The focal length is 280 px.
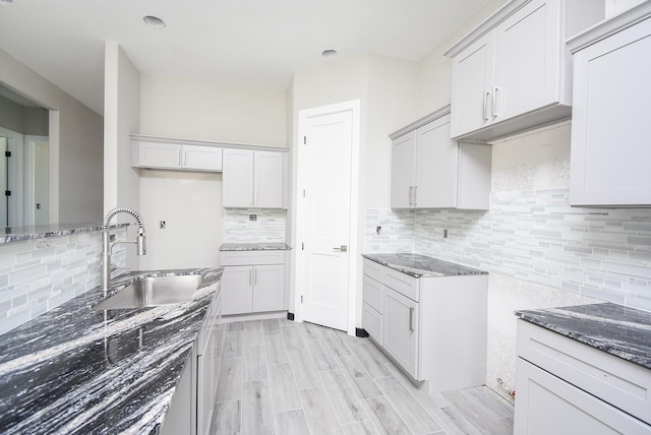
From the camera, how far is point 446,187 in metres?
2.29

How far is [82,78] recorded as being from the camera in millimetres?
3746

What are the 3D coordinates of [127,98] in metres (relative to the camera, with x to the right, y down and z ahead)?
(-2.22, -1.34, 3.14)

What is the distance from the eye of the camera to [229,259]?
3.34m

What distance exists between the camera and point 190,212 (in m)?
3.71

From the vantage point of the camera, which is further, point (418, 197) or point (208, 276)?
point (418, 197)

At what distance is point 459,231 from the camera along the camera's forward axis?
8.36ft

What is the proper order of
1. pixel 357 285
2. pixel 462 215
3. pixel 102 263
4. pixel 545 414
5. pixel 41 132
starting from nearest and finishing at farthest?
pixel 545 414 < pixel 102 263 < pixel 462 215 < pixel 357 285 < pixel 41 132

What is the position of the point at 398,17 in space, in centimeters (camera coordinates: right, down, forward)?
(65, -178, 249)

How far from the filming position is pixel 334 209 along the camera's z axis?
319 cm

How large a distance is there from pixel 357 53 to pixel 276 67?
99 cm

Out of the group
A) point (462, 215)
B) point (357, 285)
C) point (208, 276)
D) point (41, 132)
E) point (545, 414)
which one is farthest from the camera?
point (41, 132)

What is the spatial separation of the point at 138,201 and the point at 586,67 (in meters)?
4.17

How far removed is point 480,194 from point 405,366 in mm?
1482

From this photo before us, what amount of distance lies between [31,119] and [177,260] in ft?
11.6

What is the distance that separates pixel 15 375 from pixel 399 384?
87.2 inches

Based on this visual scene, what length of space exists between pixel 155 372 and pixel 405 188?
2474 mm

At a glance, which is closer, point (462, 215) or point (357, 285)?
point (462, 215)

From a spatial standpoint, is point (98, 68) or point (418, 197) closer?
point (418, 197)

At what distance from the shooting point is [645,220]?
1351 millimetres

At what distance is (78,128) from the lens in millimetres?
4617

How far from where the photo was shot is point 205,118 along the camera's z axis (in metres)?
3.77

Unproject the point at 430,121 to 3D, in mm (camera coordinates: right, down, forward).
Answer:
(914, -835, 2434)
